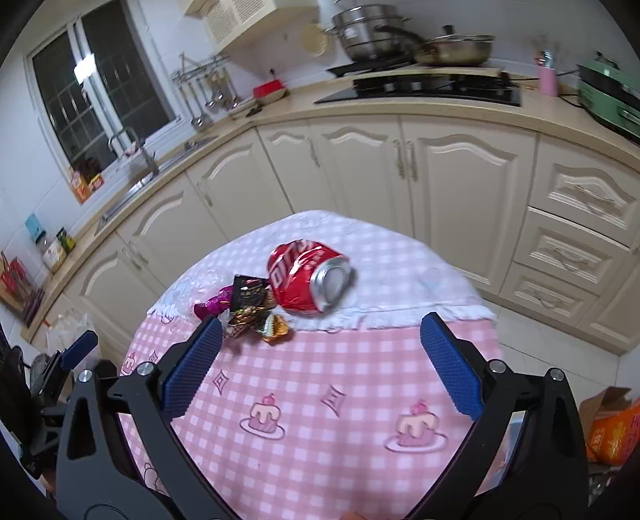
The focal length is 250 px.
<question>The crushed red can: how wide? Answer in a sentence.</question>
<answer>In reality, the crushed red can is 10 cm wide.</answer>
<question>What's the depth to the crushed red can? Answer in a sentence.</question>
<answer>Measured from the camera, the crushed red can is 27 cm away.</answer>
